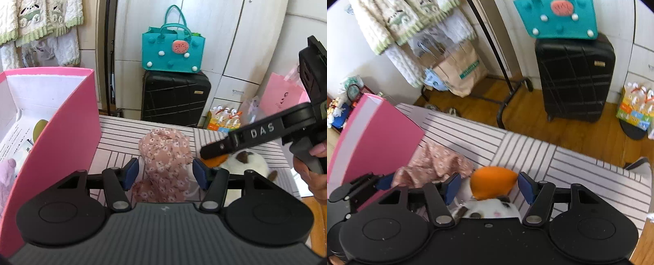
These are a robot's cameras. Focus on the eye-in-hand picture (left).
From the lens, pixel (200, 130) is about 0.27 m away.
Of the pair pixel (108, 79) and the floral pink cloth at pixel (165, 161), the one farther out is pixel (108, 79).
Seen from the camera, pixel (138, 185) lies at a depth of 0.14 m.
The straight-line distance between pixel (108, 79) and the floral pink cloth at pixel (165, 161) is 0.70 m.
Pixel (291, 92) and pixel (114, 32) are 1.04 m apart.
